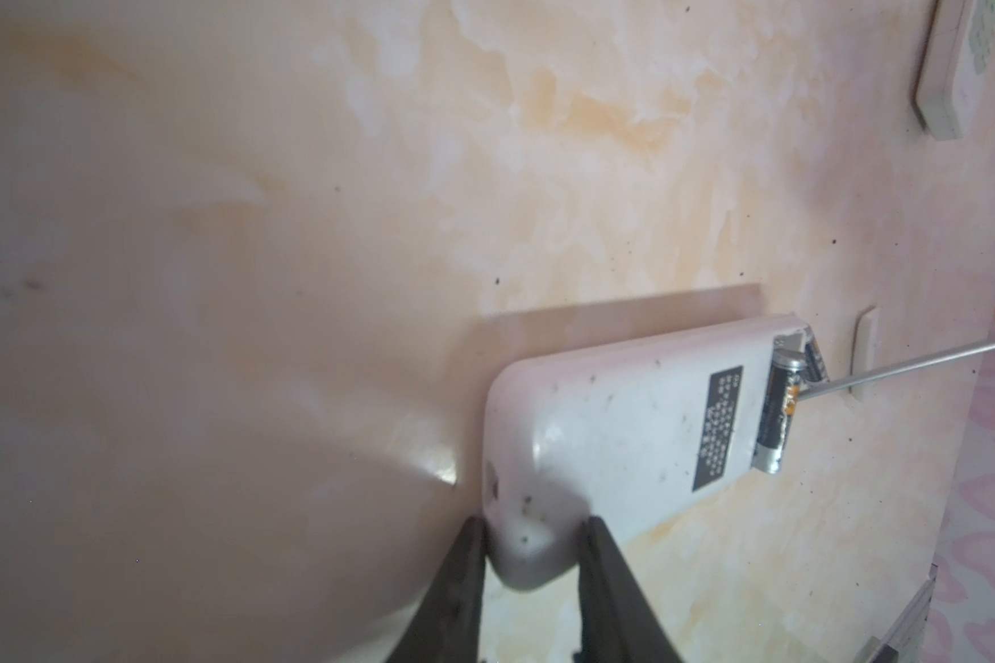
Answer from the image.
**Question:** Distance of the small white cover @ (862, 354) from the gripper fingertips? Use centimeters.
**Answer:** 23.4 centimetres, roughly.

**Question:** Quick one: fingertip distance to the white remote control @ (620, 430)? Use centimeters.
**Answer:** Around 3.4 centimetres to the white remote control @ (620, 430).

**Question:** State the lateral offset of the black battery @ (779, 412) with respect to the gripper tips. Use centimeters.
**Answer:** Just about 8.9 centimetres right.

**Question:** What forward distance along the gripper's pointing direction separates the fingertips from the black battery @ (779, 412)? Use centimeters.
**Answer:** 4.4 centimetres from the fingertips.

**Question:** Along the gripper's own up/down axis, how far is the black battery @ (779, 412) from the gripper's pointing line? Use centimeters.
**Answer:** Jog 0.1 centimetres up.

